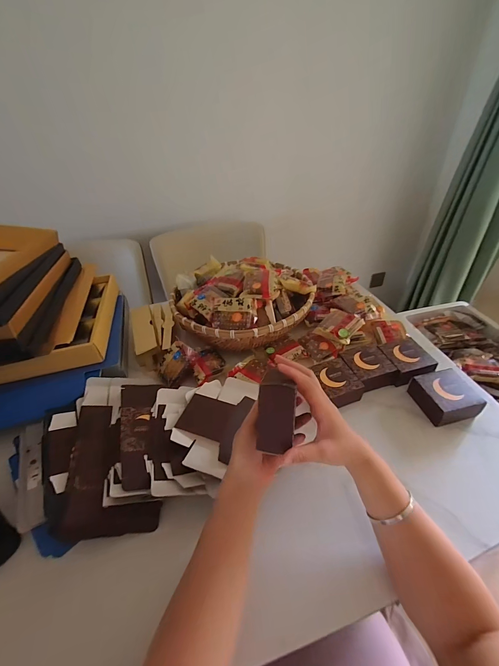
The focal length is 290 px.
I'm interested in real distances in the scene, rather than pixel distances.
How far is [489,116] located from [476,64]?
34.8 centimetres

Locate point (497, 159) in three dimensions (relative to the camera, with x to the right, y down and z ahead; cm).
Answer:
(85.4, -59.8, 100.3)

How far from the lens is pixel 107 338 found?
2.139ft

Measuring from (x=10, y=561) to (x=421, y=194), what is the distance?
6.305 ft

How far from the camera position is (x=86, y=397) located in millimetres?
555

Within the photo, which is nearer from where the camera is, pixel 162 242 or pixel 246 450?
pixel 246 450

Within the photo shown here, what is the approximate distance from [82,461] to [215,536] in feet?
0.822

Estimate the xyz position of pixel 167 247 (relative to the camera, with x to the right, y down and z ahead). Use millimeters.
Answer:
(-395, -411, 1395)

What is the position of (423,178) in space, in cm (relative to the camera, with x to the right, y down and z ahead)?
(86.4, -76.7, 144.5)

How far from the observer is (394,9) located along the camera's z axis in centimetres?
116.0

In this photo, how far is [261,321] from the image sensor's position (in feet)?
2.099

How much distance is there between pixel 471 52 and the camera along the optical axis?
1.164 meters

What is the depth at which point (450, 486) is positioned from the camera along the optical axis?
0.471m

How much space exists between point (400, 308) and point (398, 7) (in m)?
1.244

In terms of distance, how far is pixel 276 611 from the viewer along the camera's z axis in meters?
0.364

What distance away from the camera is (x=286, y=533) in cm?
42.5

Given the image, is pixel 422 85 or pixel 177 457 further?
pixel 422 85

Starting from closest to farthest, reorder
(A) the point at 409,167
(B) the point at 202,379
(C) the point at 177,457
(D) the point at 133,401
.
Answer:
(C) the point at 177,457, (D) the point at 133,401, (B) the point at 202,379, (A) the point at 409,167

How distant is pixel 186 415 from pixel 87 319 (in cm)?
34.9

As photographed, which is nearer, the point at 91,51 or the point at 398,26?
the point at 91,51

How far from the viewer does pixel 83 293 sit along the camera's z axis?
0.753 metres

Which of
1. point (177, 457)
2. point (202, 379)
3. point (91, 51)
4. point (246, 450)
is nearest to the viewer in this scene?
point (246, 450)

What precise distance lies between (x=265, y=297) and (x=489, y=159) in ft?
3.399
